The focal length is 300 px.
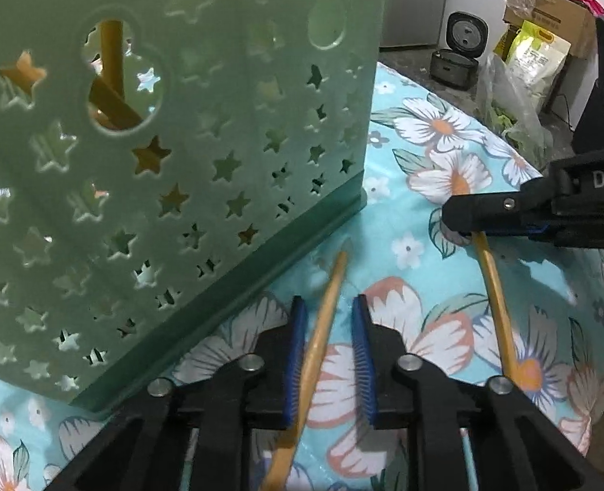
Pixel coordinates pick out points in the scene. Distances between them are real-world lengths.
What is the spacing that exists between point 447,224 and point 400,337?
0.227ft

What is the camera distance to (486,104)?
0.931 metres

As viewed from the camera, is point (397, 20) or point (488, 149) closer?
point (488, 149)

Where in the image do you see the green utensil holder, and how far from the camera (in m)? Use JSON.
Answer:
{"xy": [168, 160], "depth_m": 0.065}

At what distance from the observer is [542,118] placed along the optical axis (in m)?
1.115

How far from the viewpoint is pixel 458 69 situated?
115.3 cm

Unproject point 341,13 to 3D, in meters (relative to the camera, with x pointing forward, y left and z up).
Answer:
(0.067, -0.010, 0.067)

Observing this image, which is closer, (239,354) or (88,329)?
(88,329)

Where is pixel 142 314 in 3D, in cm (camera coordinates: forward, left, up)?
(8.8, 5.3, -2.3)

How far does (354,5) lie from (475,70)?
5.399 feet

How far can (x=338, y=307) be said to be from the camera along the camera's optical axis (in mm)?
116

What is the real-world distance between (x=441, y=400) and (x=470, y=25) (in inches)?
69.08

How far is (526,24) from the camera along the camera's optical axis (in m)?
0.807

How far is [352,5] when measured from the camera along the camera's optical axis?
67mm

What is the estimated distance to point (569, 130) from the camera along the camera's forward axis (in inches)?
42.34

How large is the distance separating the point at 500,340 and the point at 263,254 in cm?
10.5

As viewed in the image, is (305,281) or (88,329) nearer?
(88,329)

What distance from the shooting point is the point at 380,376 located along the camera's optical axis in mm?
75
